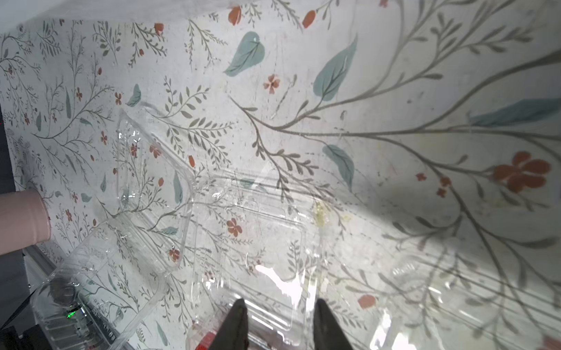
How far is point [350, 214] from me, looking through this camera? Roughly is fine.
Roughly 5 inches.
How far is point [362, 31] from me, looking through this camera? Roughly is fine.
Roughly 5 inches.
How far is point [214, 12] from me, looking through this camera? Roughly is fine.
Roughly 6 inches.
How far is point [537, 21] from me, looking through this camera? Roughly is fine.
Roughly 3 inches.
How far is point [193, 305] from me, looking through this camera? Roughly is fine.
Roughly 9 inches.
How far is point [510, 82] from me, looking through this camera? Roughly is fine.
Roughly 4 inches.
